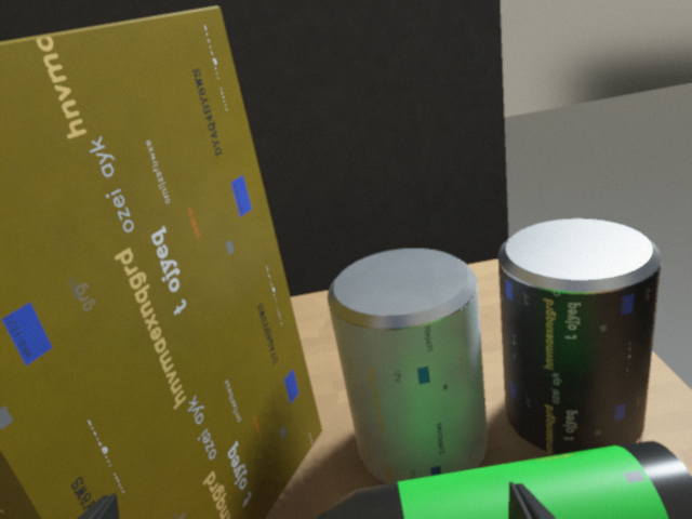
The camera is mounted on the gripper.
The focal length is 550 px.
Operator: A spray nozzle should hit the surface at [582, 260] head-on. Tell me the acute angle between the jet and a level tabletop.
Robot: Approx. 90 deg.
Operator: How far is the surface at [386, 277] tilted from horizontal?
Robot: Approx. 0 deg.
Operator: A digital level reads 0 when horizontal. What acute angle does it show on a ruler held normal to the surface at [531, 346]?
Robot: Approx. 0 deg.
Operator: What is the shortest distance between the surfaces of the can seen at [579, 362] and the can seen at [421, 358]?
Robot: Approx. 14 mm.
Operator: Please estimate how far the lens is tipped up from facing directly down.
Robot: Approx. 64 deg.
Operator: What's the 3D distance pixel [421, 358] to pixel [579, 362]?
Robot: Approx. 77 mm.
